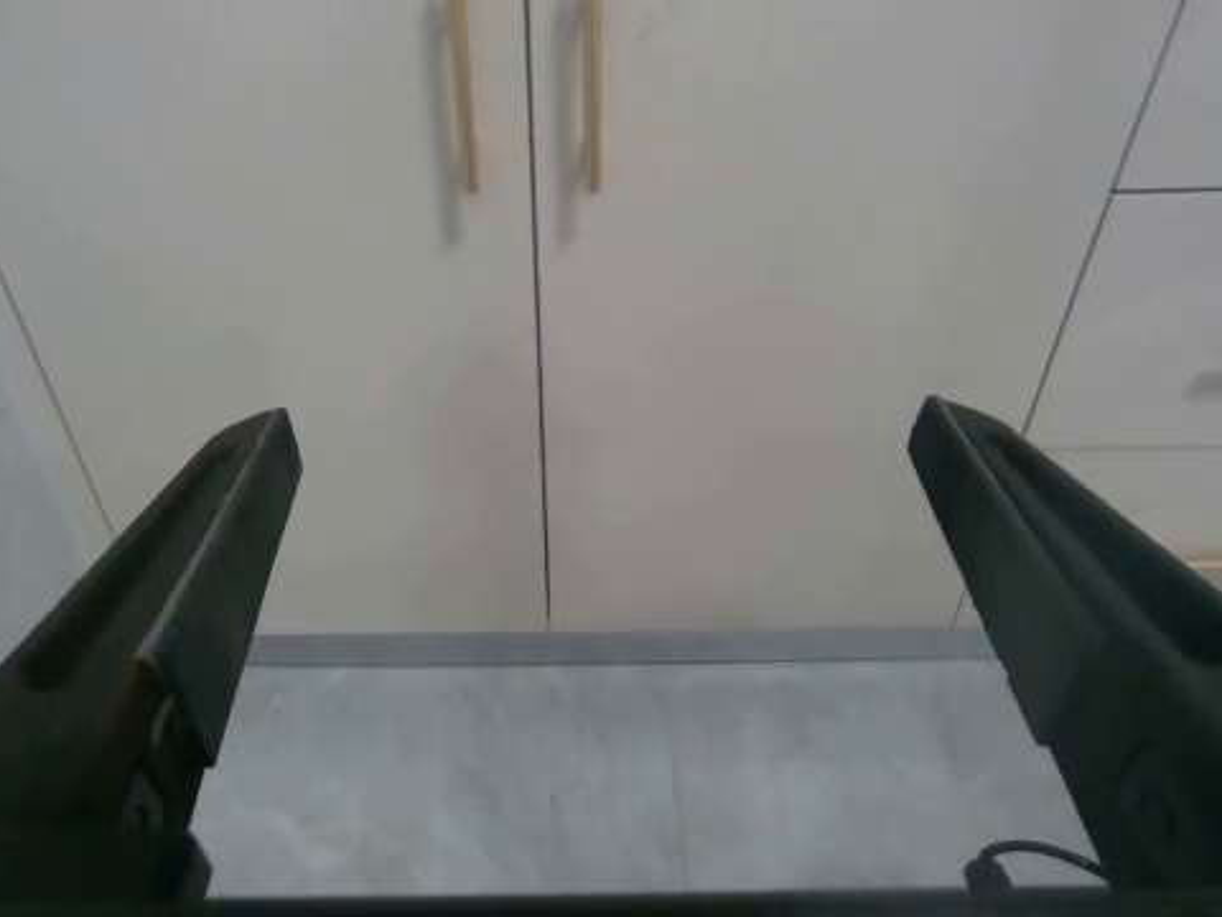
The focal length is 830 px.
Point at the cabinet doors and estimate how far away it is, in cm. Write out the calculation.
Position in the image: (757, 332)
Endpoints: (546, 314), (1060, 314)
Size in pixels = 1060 - 546 = 514 px
True size ≈ 39.8 cm
Distance from the camera = focal length · true size / size in pixels = 830 · 39.8 / 514 = 64.3 cm
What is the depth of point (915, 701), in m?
0.909
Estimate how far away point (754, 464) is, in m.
0.727
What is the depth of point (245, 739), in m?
0.909
